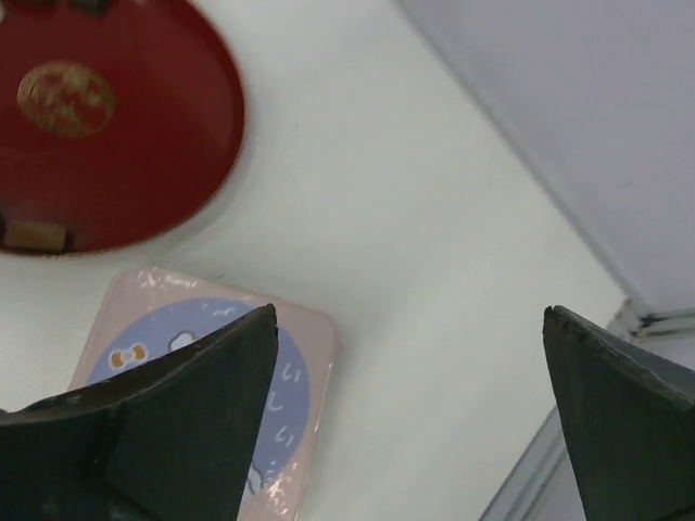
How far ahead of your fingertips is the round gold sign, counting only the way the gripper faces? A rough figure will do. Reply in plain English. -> 29 centimeters or so.
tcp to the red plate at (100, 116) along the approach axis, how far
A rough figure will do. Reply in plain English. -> Around 29 centimeters to go.
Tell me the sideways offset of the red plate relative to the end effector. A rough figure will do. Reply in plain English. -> 28 centimeters to the left, more or less.
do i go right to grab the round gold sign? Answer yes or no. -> No
